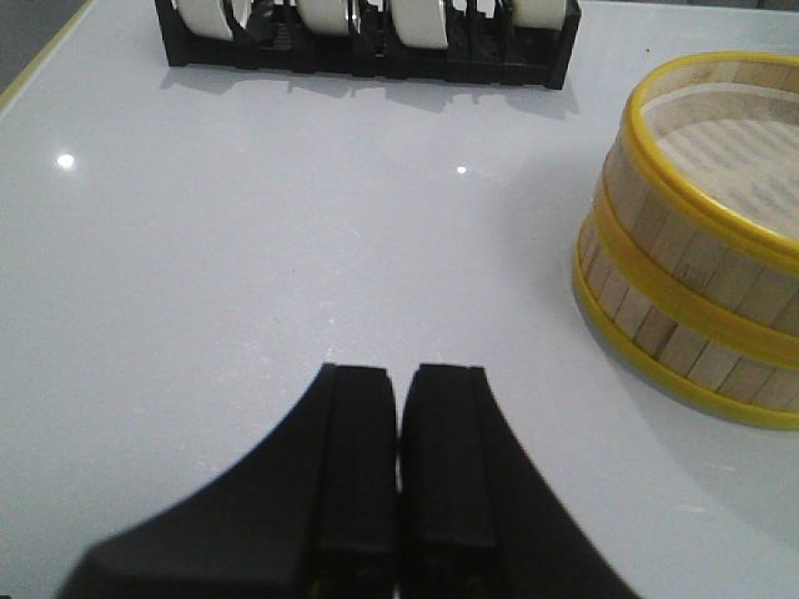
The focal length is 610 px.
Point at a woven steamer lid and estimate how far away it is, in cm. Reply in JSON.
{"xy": [687, 256], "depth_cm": 32.9}
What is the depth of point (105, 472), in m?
0.33
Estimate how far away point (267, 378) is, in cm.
37.5
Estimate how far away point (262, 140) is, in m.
0.55
